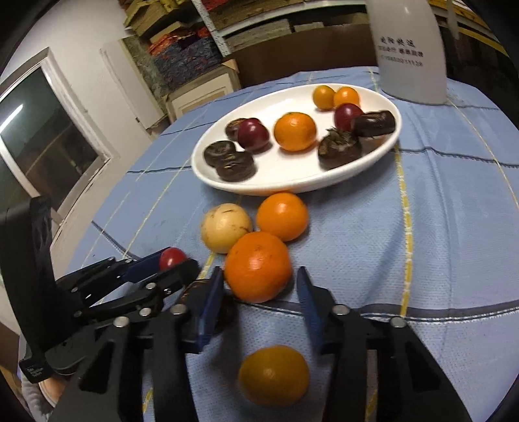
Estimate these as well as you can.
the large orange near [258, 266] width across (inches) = 1.6
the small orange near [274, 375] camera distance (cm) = 6.8
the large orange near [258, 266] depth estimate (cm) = 10.9
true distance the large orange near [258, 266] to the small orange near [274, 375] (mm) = 59
